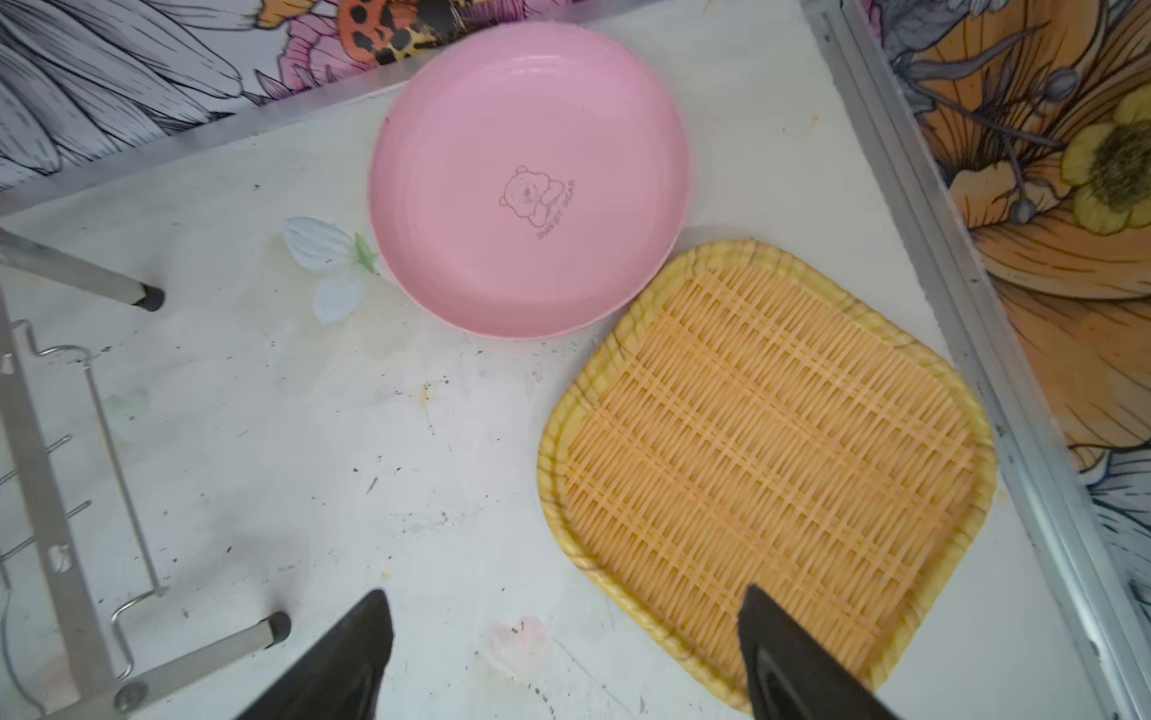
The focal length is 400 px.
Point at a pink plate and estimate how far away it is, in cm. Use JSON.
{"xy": [529, 188], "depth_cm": 26.7}
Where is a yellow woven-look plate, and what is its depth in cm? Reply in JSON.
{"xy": [769, 446], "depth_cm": 21.6}
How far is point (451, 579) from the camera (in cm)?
23.5
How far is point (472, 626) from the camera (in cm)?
23.0
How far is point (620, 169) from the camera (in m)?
0.26
